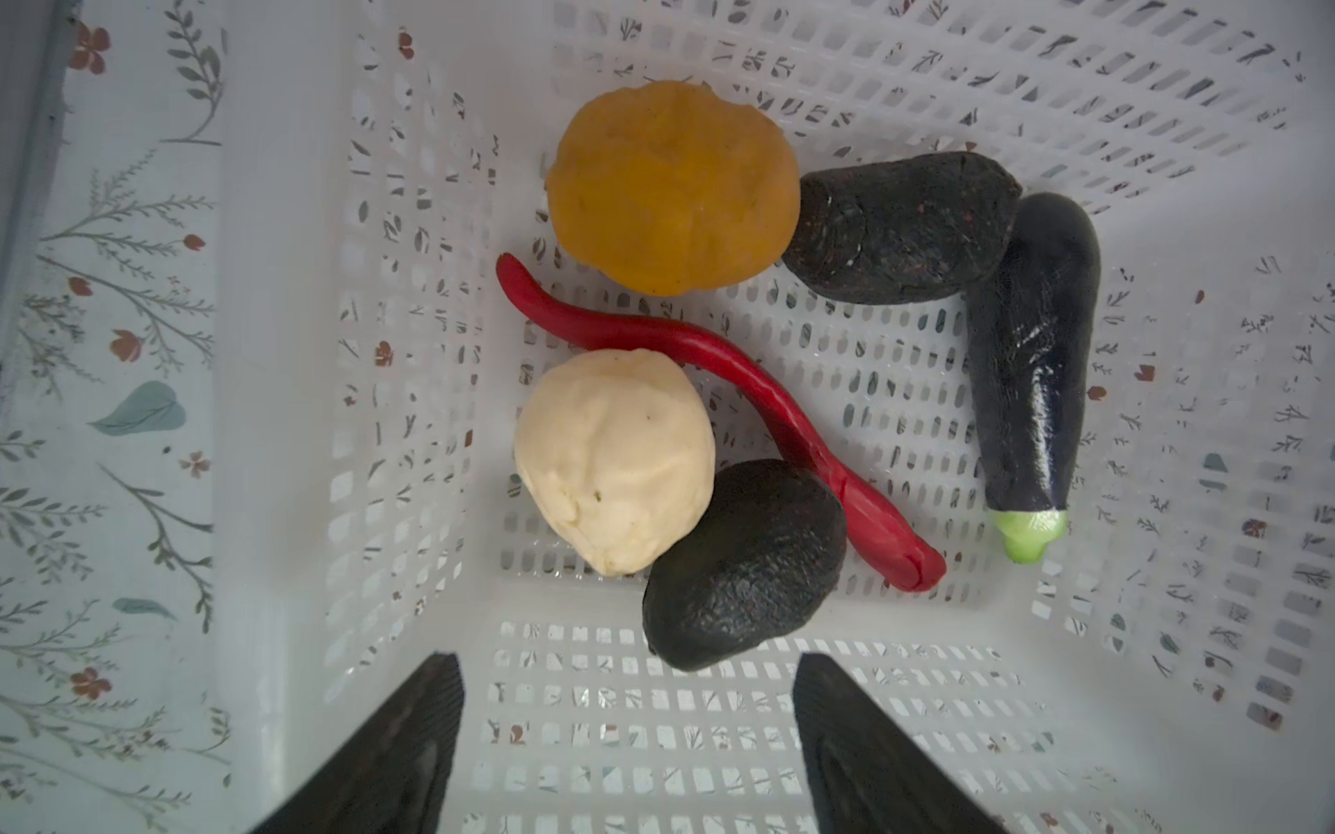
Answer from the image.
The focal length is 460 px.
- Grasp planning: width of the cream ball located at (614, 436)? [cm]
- 6.3 centimetres
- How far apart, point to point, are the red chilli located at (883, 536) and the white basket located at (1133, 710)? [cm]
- 12.1 centimetres
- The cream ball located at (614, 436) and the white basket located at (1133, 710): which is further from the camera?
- the white basket
